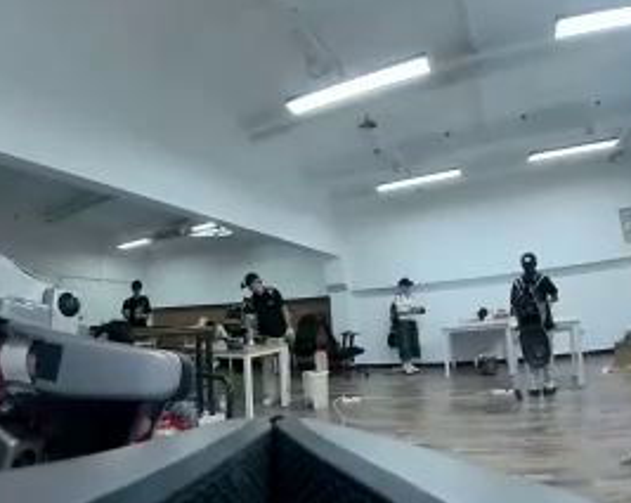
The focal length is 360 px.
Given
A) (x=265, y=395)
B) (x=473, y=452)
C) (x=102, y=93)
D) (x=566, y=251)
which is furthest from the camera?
(x=566, y=251)

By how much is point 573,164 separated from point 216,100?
5562 mm

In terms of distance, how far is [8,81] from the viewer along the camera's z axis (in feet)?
6.460

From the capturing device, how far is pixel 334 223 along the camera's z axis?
6588mm

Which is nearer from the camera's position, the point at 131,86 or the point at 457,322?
the point at 131,86

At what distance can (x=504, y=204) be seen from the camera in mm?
5653

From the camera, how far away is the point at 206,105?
3.904 metres

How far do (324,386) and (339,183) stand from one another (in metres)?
3.387

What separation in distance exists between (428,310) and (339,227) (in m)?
2.198

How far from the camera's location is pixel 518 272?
17.991 ft

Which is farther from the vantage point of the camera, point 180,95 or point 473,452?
point 180,95

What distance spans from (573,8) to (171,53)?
395.5cm

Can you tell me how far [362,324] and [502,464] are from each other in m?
4.244

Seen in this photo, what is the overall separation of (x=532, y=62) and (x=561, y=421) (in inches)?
134.43

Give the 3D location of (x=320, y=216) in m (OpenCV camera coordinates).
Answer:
(0.083, -0.600, 6.030)

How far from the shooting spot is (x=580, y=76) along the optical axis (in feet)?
11.707

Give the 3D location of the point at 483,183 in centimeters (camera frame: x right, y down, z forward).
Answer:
(285.6, -115.0, 581.1)

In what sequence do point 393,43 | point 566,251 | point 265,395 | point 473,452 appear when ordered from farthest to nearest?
point 566,251, point 265,395, point 393,43, point 473,452

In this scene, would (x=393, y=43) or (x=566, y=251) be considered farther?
(x=566, y=251)

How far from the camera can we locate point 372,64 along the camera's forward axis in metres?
3.577

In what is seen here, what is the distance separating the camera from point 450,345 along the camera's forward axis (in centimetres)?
572.0

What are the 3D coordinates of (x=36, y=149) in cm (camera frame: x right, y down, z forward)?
(-207.7, -77.1, 217.1)

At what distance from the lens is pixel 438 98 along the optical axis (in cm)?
407.6
